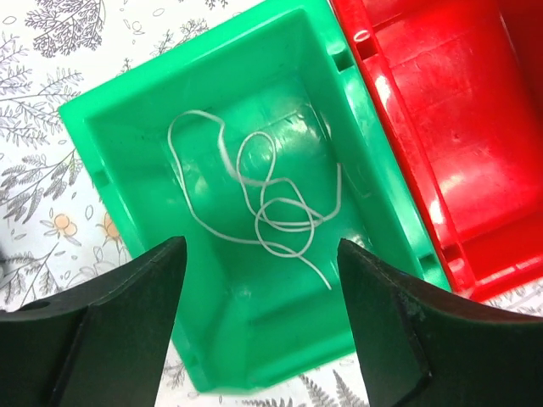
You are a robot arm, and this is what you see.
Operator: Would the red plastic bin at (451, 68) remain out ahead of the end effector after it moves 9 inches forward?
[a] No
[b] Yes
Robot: a
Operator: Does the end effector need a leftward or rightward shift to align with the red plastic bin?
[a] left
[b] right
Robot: b
